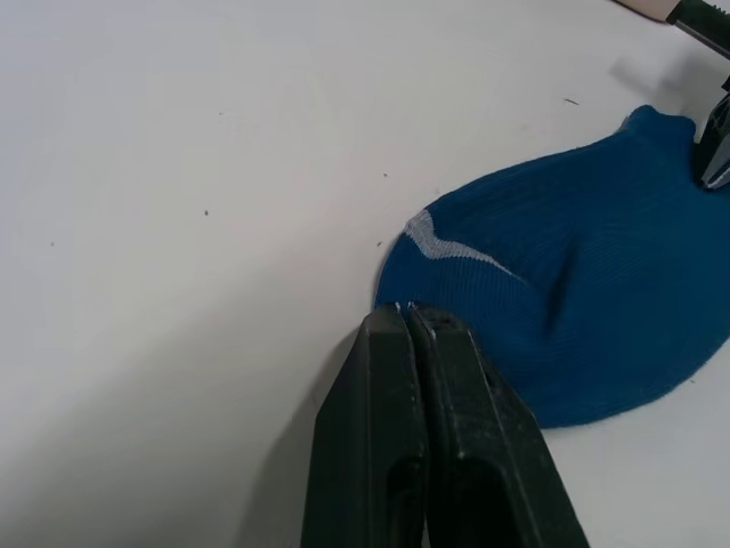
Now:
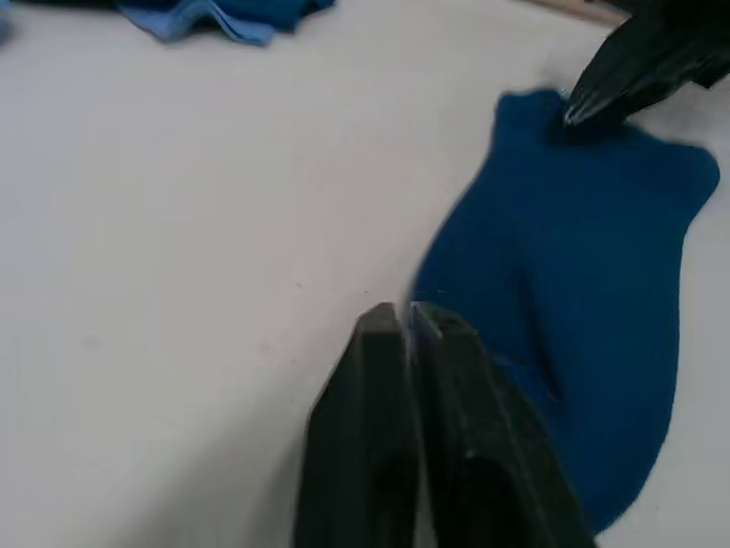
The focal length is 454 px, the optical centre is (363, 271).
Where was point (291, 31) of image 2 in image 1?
out of view
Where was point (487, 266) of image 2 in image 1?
[577, 203]
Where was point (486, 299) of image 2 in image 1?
[580, 231]
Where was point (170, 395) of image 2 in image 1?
[300, 273]
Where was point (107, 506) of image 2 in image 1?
[258, 362]
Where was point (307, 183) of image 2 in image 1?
[398, 104]
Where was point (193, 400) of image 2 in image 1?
[323, 280]
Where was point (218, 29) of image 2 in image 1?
out of view
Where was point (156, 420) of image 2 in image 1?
[291, 293]
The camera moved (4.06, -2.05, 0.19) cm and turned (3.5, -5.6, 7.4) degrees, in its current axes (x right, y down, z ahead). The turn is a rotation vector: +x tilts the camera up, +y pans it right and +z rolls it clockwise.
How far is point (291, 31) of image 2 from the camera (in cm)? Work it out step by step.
Match in image 1: out of view, so can't triangulate
Depth ≈ 25.8 cm
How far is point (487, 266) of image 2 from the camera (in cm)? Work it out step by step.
Match in image 1: (577, 203)
Lens distortion: small
Corrected for the turn = (577, 203) rotated by (-3.5, 5.6, -7.4) degrees = (622, 197)
Disparity in x = 622 - 487 = 135 px
Pixels from centre = 622 - 363 = 259 px
Depth = (focal length * move right - pixels from centre * move ahead) / disparity = (454 * 4.06 - 259 * 0.19) / 135 = (1843.24 - 49.21) / 135 = 1794.03 / 135 = 13.3 cm
